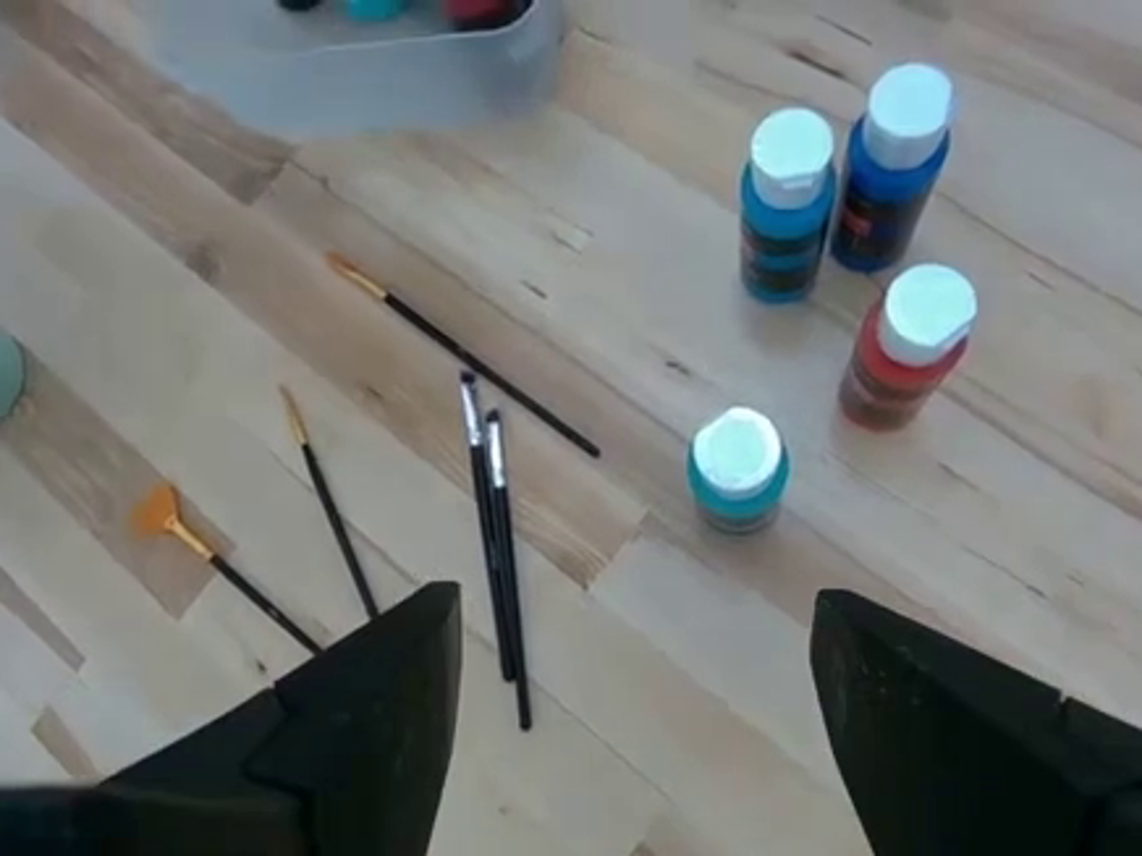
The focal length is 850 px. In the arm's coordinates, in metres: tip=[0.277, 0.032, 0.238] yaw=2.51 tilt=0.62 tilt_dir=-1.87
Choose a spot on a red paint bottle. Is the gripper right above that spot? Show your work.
Red paint bottle: at (912, 338)
Going straight down, the gripper lands at: (728, 649)
Offset right in the picture ≈ 0.064 m
Offset up in the picture ≈ 0.092 m
Picture right, in the arm's axes = (cos(yaw), sin(yaw)) = (cos(2.51), sin(2.51)) = (-0.807, 0.590)
Picture up, in the arm's axes = (-sin(yaw), cos(yaw)) = (-0.590, -0.807)
Move = offset right · picture right + offset up · picture up = 0.064 · (-0.807, 0.590) + 0.092 · (-0.590, -0.807) = (-0.106, -0.036) m
Goal = tip + move = (0.277, 0.032) + (-0.106, -0.036) = (0.171, -0.004) m
Length of the move = √((-0.106)² + (-0.036)²) = 0.112 m
Lined up (within 0.02 m)? 0.112 ≥ 0.02, so no
